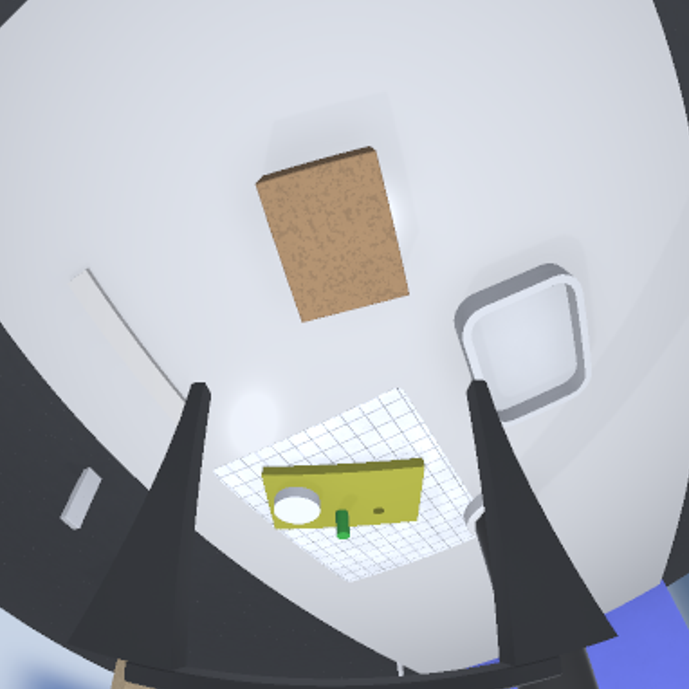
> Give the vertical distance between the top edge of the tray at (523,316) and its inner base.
17 mm
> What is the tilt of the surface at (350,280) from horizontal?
0 degrees
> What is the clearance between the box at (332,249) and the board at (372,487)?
183 mm
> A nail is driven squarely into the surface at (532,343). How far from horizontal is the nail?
90 degrees
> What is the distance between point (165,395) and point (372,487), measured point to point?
226 mm
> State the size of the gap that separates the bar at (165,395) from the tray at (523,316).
246 mm
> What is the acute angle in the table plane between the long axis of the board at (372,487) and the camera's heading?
87 degrees
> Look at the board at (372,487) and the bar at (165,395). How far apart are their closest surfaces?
78 mm
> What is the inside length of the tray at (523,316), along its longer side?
123 mm
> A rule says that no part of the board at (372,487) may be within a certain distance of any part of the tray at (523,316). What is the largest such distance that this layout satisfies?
82 mm
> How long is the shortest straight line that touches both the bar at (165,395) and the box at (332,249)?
146 mm
